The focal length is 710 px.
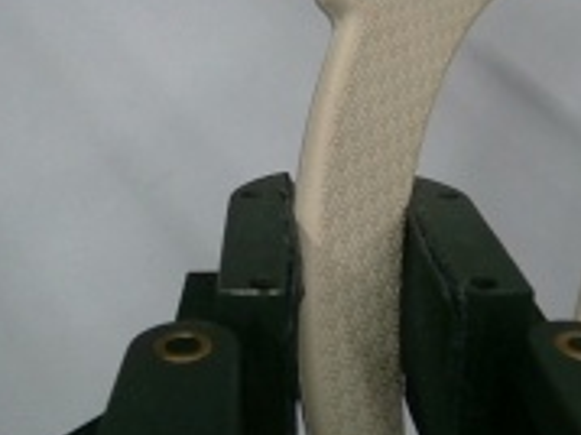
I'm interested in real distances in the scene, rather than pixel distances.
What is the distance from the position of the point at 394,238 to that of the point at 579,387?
3.1 cm

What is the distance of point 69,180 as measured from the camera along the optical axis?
18.2 cm

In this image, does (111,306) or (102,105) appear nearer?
(111,306)

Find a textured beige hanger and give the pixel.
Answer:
[361,206]

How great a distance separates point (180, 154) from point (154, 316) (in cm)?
4.5

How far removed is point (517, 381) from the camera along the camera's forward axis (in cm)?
7.0

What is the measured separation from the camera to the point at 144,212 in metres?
0.18

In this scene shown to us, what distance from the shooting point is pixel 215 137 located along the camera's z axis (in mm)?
188

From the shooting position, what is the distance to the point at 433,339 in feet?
0.25

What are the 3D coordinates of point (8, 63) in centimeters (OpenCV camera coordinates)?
(-8.1, -4.4, 20.1)

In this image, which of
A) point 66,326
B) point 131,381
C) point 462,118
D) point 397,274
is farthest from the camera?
point 462,118

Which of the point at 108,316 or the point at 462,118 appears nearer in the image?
the point at 108,316

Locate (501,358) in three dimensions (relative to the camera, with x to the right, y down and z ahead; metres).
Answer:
(0.021, 0.014, 0.072)

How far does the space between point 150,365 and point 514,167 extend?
0.14 m

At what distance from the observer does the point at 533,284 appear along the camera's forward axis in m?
0.17

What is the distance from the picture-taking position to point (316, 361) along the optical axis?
0.09 m

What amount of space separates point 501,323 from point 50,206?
0.14 metres

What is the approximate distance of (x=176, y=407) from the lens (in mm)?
59
